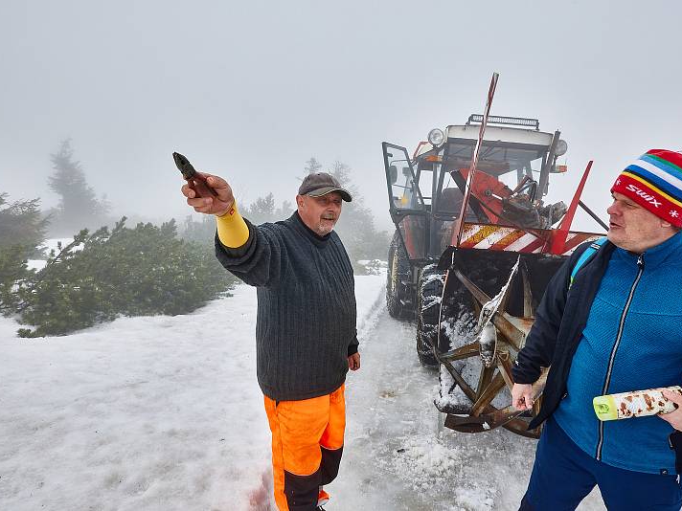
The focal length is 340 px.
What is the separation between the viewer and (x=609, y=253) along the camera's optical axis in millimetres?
1422

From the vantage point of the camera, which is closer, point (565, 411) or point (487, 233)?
point (565, 411)

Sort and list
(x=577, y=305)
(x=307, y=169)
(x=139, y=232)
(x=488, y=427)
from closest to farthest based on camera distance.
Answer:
1. (x=577, y=305)
2. (x=488, y=427)
3. (x=139, y=232)
4. (x=307, y=169)

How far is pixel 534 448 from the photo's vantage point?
2.79 meters

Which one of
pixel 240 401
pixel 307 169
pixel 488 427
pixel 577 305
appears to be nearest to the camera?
pixel 577 305

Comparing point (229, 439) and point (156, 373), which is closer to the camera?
point (229, 439)

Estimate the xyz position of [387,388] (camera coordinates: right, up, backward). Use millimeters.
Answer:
(523, -1488, -3759)

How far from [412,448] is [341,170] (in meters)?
30.4

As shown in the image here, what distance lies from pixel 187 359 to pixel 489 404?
3399mm

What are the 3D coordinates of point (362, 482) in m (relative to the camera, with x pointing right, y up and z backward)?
(0.16, -1.63, -2.43)

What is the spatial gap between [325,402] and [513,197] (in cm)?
347

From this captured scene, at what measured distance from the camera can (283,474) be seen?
190 centimetres

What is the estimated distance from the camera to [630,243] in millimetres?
1279

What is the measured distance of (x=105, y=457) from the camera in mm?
2315

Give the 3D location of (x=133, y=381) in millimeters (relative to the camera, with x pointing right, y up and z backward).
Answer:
(-2015, -1228, -3409)

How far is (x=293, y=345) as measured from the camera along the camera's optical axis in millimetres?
1786

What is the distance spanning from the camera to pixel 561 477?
1572 mm

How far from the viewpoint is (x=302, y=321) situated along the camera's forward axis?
5.83 feet

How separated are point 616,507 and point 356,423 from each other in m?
2.06

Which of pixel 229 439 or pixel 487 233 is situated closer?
pixel 229 439

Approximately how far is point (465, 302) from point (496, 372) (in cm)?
88

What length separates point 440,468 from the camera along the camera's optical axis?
8.36ft

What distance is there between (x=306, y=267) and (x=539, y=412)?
4.48 feet
